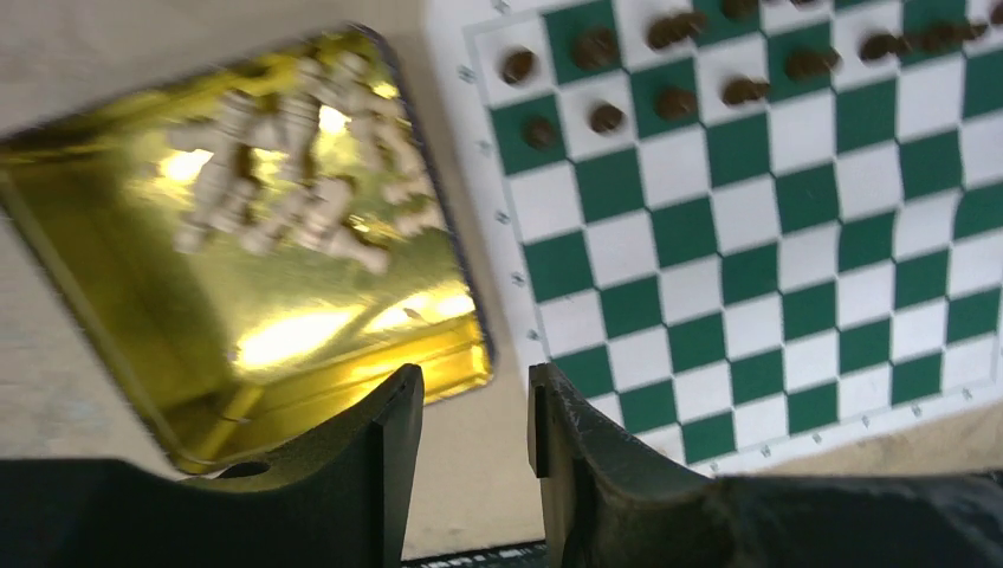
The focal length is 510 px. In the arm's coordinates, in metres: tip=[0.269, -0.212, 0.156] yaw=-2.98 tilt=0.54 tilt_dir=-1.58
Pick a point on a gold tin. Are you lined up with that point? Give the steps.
Gold tin: at (245, 342)
Spot straight below the gripper: (470, 281)
Error right in the picture ≈ -0.125 m
Error up in the picture ≈ -0.047 m
Picture right, in the arm's axes = (cos(yaw), sin(yaw)) = (cos(-2.98), sin(-2.98)) = (-0.987, -0.161)
Picture up, in the arm's axes = (-sin(yaw), cos(yaw)) = (0.161, -0.987)
Move = error right × picture right + error up × picture up = -0.125 × (-0.987, -0.161) + (-0.047) × (0.161, -0.987) = (0.116, 0.067) m
Goal = tip + move = (0.269, -0.212) + (0.116, 0.067) = (0.385, -0.145) m
Length of the move = √(0.116² + 0.067²) = 0.134 m
Lined up (within 0.02 m)? 0.134 ≥ 0.02, so no
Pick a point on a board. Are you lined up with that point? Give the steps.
Board: at (746, 249)
Spot straight below the gripper: (470, 281)
Error right in the picture ≈ 0.164 m
Error up in the picture ≈ 0.004 m
Picture right, in the arm's axes = (cos(yaw), sin(yaw)) = (cos(-2.98), sin(-2.98)) = (-0.987, -0.161)
Picture up, in the arm's axes = (-sin(yaw), cos(yaw)) = (0.161, -0.987)
Move = error right × picture right + error up × picture up = 0.164 × (-0.987, -0.161) + 0.004 × (0.161, -0.987) = (-0.161, -0.030) m
Goal = tip + move = (0.269, -0.212) + (-0.161, -0.030) = (0.108, -0.242) m
Length of the move = √((-0.161)² + (-0.030)²) = 0.164 m
Lined up (within 0.02 m)? 0.164 ≥ 0.02, so no
